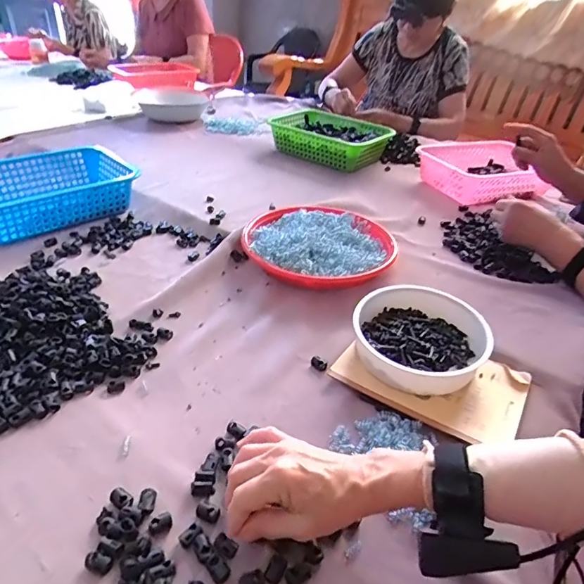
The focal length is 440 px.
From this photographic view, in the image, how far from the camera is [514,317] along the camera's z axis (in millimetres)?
654

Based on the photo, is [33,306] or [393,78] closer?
[33,306]

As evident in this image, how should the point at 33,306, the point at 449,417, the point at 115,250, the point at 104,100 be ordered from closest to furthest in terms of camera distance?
the point at 449,417, the point at 33,306, the point at 115,250, the point at 104,100

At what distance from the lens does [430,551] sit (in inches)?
13.35

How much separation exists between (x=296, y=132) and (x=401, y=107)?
1.917 feet

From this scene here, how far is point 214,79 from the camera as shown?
2061mm

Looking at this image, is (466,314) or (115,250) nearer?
(466,314)

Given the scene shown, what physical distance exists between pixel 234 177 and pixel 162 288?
43.0 centimetres

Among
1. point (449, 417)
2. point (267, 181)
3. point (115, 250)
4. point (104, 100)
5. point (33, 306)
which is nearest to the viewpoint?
point (449, 417)

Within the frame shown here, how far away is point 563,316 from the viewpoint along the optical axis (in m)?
0.66

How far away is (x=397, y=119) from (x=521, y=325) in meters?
1.02

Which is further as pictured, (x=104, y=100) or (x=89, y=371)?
(x=104, y=100)

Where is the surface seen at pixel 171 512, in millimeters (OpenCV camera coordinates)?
(-106, 194, 390)

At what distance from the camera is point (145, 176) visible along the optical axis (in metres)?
0.98

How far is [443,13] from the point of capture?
1.21 meters

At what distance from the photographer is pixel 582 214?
0.91m

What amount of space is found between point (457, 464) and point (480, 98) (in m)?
2.21

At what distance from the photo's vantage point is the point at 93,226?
31.90 inches

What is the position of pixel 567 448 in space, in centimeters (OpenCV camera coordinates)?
(19.8, 11.3, 32.0)

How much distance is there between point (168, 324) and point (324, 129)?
2.792ft

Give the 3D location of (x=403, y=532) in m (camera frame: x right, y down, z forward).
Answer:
(0.100, 0.216, 0.398)

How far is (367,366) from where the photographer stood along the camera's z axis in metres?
0.54

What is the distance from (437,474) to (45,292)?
0.53 metres
